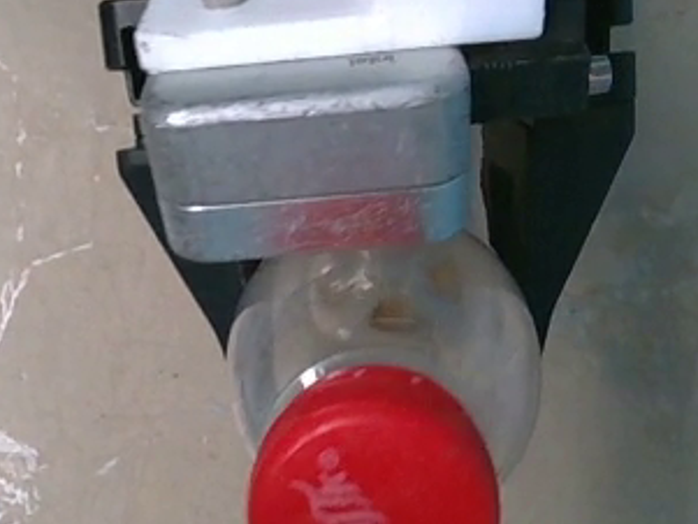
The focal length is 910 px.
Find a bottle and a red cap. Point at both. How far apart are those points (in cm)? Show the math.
Bottle: at (321, 337), depth ~ 13.5 cm
Red cap: at (374, 504), depth ~ 10.3 cm
Gap across the image ~ 1.8 cm
Depth gap = 13.5 - 10.3 = 3.2 cm
Total distance = sqrt(gap across the image**2 + depth gap**2) = sqrt(1.8**2 + 3.2**2) = 3.7 cm
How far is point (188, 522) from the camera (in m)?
0.338
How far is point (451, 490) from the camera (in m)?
0.104
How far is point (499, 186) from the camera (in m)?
0.197
